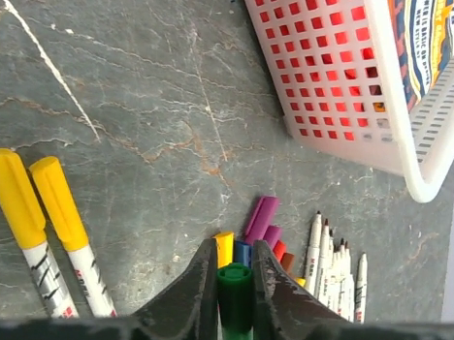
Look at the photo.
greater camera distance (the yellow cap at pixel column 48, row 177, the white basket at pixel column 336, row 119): The white basket.
